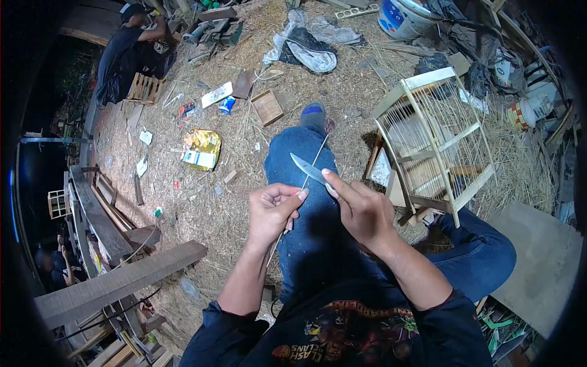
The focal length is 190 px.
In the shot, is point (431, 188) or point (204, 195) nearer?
point (431, 188)

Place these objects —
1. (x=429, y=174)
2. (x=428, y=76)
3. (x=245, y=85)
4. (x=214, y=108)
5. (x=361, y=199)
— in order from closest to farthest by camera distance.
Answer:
(x=361, y=199), (x=428, y=76), (x=429, y=174), (x=245, y=85), (x=214, y=108)

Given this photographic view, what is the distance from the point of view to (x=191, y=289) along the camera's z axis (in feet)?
3.13

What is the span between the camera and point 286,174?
329 mm

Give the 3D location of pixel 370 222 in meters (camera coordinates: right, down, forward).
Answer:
(0.110, 0.052, 0.279)

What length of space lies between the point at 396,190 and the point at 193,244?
1.00 meters

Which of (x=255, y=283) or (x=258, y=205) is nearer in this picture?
(x=258, y=205)

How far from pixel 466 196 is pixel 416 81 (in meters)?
0.28

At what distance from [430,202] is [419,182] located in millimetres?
155

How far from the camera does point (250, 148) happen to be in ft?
2.90

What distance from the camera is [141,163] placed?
1093 mm

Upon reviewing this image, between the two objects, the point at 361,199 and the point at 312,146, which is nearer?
the point at 361,199

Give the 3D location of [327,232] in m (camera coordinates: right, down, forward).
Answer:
(0.052, 0.083, 0.350)

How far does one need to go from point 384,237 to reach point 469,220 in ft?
1.51

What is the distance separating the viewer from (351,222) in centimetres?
29.4

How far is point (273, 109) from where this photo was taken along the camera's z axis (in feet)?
2.76

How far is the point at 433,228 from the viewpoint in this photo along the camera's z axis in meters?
0.74

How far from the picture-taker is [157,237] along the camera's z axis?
1.02 metres

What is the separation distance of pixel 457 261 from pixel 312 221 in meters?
0.40

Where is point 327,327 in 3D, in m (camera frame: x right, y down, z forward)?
(0.041, 0.214, 0.231)

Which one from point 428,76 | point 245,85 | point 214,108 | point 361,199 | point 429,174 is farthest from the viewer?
point 214,108

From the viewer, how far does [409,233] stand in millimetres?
760

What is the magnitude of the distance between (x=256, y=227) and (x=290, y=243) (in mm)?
104
